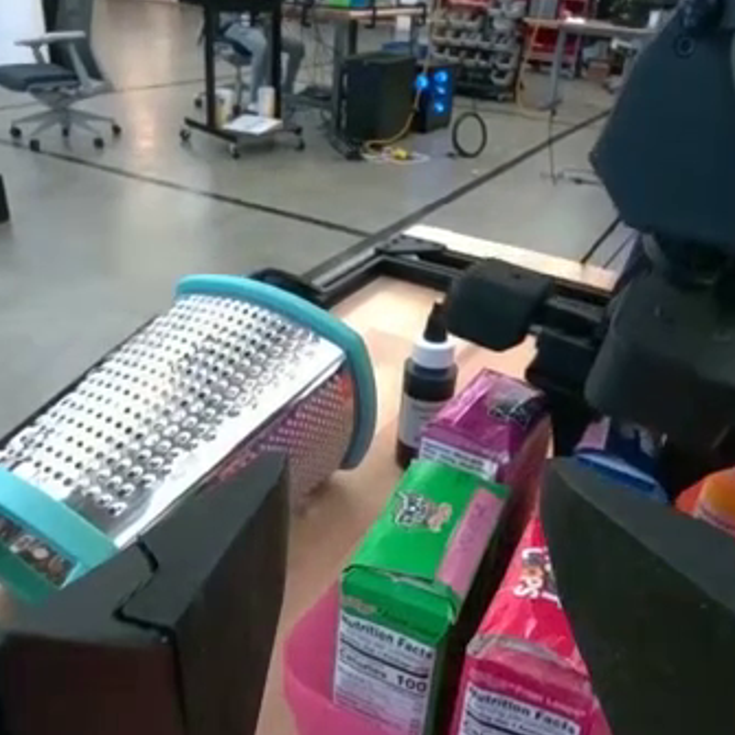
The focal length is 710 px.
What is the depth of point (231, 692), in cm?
7.6
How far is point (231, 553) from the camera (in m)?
0.074
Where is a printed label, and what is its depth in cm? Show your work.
Location: (382, 674)
Edge pixels: (337, 659), (428, 697)
Apparent size = √((428 − 337)² + (697 − 659)²) = 99 px
Real size ≈ 3.4 cm
Distance from the camera = focal length × real size / apparent size = 710 × 3.4 / 99 = 24.4 cm
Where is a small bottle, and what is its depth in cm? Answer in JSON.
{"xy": [431, 374], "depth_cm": 44.4}
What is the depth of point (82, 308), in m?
2.552
